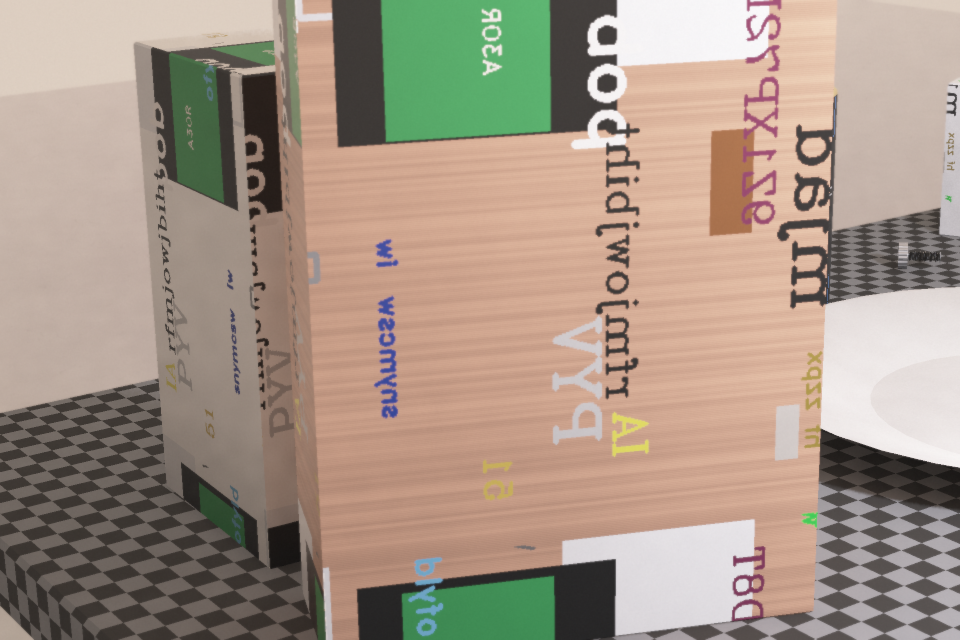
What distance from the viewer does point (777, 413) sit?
580mm

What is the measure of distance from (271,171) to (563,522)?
15.0 centimetres

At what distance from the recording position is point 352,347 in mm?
542

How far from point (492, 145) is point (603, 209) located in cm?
4.0

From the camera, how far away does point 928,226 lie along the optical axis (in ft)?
3.542

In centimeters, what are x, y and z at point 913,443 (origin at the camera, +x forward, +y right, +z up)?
(72.8, 17.2, -4.9)

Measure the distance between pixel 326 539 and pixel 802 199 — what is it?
0.178 metres

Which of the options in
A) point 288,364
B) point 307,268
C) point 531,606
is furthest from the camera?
point 288,364

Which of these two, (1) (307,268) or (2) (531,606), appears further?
(2) (531,606)

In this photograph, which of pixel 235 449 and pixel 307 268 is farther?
pixel 235 449

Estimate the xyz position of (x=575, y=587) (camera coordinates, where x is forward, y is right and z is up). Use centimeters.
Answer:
(58.2, 3.0, -8.5)

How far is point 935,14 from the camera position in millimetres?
6472

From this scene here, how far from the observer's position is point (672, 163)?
54.8cm

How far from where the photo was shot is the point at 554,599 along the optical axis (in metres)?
0.581

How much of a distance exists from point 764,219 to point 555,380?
8.0 cm

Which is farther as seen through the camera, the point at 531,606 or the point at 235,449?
the point at 235,449

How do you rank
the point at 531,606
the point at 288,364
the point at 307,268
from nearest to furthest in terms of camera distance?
the point at 307,268 < the point at 531,606 < the point at 288,364

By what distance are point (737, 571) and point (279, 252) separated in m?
0.184

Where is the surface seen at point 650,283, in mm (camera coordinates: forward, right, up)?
(558, 52, 11)

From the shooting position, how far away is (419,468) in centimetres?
55.8

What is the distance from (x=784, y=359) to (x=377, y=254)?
135mm

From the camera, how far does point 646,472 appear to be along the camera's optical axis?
22.67 inches

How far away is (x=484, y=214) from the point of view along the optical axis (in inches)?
21.23
